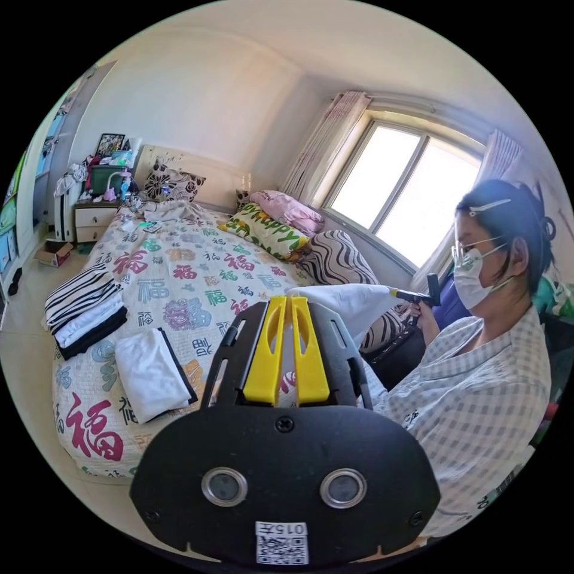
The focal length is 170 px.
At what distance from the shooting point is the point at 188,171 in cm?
163.9

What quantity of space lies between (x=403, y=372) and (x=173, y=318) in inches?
47.24

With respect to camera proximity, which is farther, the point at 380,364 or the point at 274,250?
the point at 274,250

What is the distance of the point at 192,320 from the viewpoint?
66.2cm

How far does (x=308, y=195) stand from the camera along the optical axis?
209.1 cm

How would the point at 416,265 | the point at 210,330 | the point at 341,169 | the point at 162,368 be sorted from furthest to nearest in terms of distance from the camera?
the point at 341,169
the point at 416,265
the point at 210,330
the point at 162,368

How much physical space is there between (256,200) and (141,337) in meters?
2.082

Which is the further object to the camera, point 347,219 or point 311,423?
point 347,219

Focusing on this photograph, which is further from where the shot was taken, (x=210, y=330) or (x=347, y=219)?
(x=347, y=219)

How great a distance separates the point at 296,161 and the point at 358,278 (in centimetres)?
211.0

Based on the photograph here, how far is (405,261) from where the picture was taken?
1.508 m

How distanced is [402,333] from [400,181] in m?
1.815

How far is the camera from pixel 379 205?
5.761ft

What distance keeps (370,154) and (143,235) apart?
2.807 meters

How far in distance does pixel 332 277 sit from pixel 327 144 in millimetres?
1974

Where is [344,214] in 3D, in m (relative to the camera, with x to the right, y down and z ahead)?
(0.763, -1.093, 2.107)

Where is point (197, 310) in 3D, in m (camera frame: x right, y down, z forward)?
(-0.431, 0.080, 0.719)

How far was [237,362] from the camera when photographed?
7.3 cm

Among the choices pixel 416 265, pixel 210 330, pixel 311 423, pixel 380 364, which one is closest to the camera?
pixel 311 423

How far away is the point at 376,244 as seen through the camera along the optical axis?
167.5 cm

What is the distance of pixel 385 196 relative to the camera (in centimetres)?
167.9

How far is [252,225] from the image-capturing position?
1.790 m

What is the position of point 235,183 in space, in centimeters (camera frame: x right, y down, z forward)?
(-82.0, -166.4, 214.7)
